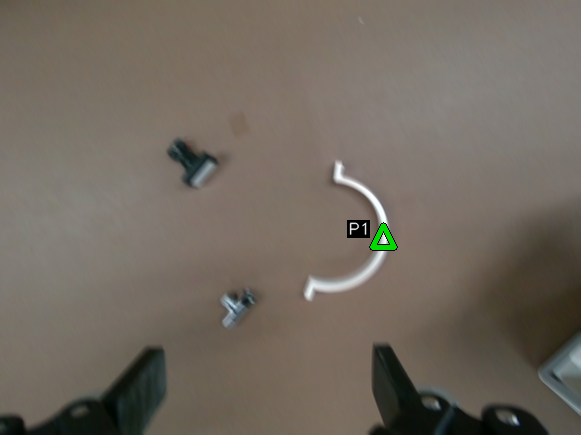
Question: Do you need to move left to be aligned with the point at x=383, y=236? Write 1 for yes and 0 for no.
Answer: 0

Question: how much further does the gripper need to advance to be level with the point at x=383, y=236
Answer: 32.0 cm ahead.

